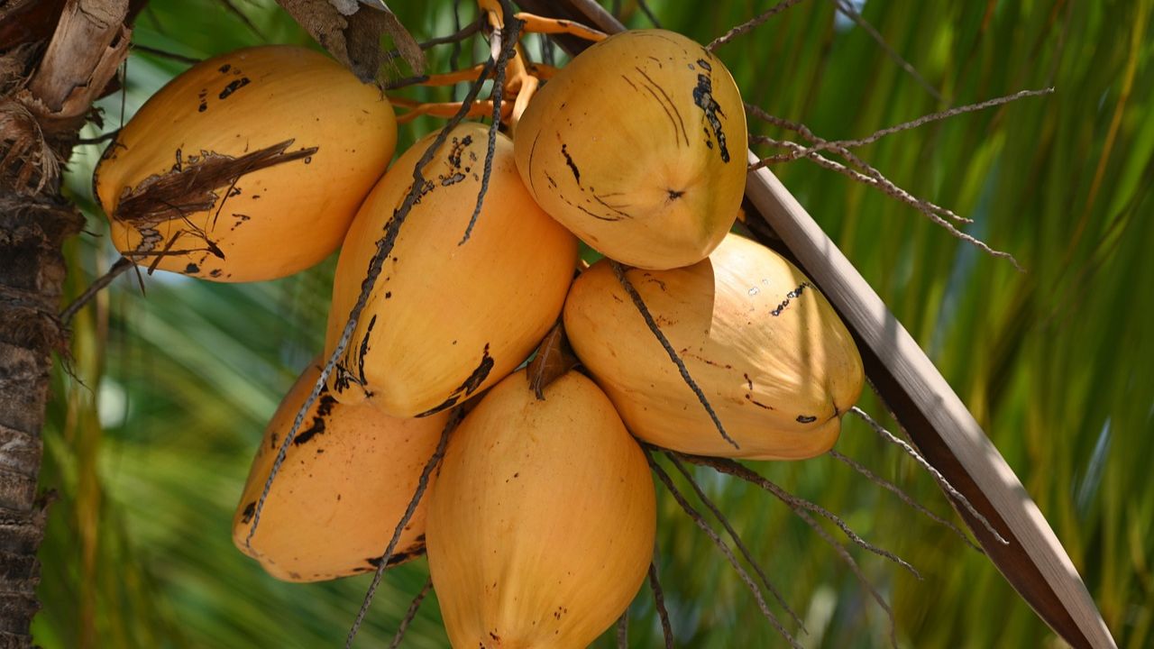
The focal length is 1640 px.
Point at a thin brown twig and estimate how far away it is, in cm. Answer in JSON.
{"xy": [891, 192], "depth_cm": 117.1}
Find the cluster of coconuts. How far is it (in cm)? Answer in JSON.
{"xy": [486, 313], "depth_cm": 112.8}
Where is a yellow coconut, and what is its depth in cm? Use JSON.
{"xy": [724, 352], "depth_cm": 113.8}
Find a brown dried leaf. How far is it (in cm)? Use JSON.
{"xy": [196, 184], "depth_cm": 113.4}
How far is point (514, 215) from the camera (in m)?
1.140
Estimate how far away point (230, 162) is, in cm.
113.9
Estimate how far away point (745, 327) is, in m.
1.145
